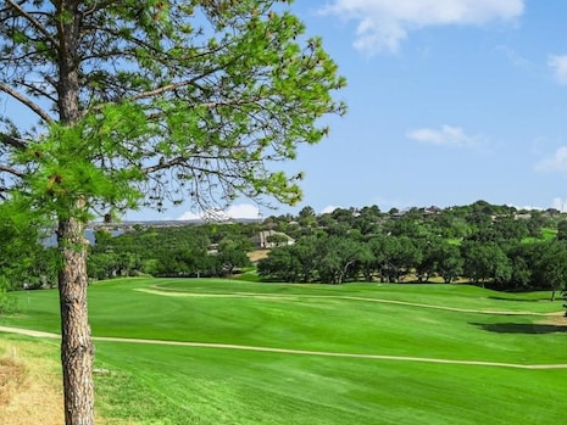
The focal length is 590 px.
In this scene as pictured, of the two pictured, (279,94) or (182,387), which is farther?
(182,387)

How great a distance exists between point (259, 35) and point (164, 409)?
13.1 meters

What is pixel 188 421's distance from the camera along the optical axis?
18.0 meters

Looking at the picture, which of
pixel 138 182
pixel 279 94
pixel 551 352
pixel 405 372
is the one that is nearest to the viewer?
pixel 138 182

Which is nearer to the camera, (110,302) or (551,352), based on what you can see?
(551,352)

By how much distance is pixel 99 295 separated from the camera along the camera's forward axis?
5594 centimetres

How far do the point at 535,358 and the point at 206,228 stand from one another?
112 feet

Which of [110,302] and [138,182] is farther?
[110,302]

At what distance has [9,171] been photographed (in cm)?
918

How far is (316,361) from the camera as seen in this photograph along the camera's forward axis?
96.5 feet

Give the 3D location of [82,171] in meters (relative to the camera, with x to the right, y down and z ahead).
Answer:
(-2.45, -0.50, 7.37)

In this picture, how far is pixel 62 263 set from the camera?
28.6ft

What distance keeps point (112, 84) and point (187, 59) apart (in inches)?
73.3

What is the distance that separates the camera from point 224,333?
39896 mm

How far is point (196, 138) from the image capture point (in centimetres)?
968

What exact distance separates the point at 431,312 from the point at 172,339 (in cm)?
3202

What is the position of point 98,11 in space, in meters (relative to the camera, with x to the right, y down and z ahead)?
(-3.32, -3.60, 10.95)

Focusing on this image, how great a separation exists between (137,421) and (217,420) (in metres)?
2.43

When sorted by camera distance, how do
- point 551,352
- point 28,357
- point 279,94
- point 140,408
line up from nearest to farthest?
point 279,94 < point 140,408 < point 28,357 < point 551,352

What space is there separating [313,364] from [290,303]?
83.4 feet

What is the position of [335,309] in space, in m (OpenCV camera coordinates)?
(4.73, 8.80, 52.23)

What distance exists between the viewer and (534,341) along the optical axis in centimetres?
4600

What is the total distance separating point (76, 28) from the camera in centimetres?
1051
